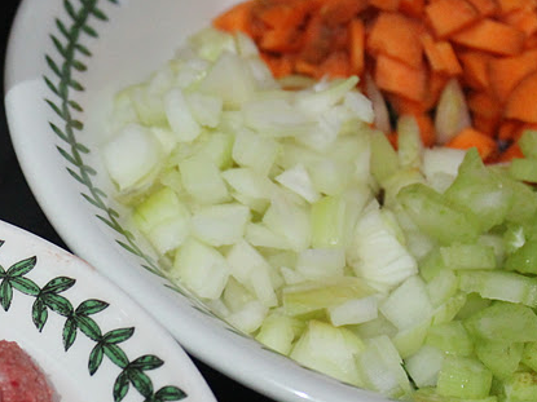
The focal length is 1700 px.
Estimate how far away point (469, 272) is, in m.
0.373
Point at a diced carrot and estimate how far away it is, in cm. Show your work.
Position in the image: (491, 38)
Edge pixels: (450, 34), (524, 42)
Size in pixels = sqrt((524 - 450)^2 + (42 - 34)^2) = 74 px
True size ≈ 1.8 cm
Depth = focal length * true size / size in pixels = 1700 * 1.8 / 74 = 41.4 cm
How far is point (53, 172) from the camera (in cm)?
36.7
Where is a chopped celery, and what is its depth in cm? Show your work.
Position in the image: (438, 215)
Edge pixels: (400, 191), (476, 237)
Size in pixels = sqrt((476 - 400)^2 + (237 - 191)^2) = 89 px
True size ≈ 2.0 cm
Depth = focal length * true size / size in pixels = 1700 * 2.0 / 89 = 38.2 cm
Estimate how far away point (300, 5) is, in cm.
43.7
